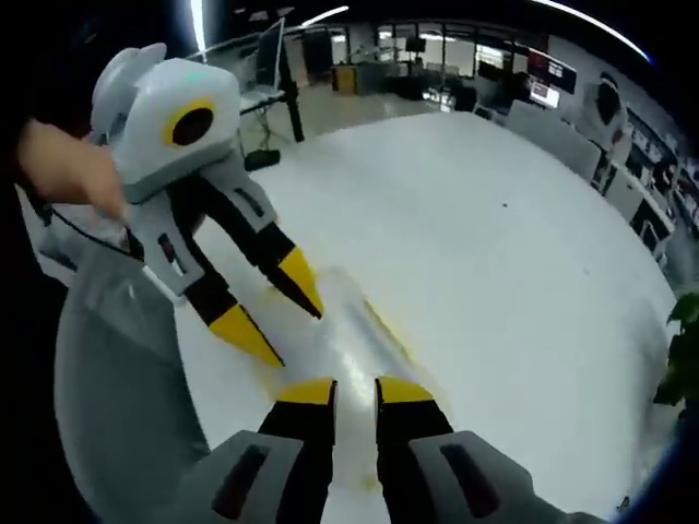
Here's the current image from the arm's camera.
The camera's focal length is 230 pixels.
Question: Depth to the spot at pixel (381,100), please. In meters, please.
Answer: 3.377 m

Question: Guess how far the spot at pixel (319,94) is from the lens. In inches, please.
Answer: 157.7 in

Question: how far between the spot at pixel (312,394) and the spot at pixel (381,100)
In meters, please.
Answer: 4.567 m

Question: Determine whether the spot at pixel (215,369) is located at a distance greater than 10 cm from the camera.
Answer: yes

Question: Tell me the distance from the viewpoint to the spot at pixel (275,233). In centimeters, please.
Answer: 14.5 cm

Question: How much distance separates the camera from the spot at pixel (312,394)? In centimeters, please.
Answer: 8.7 cm

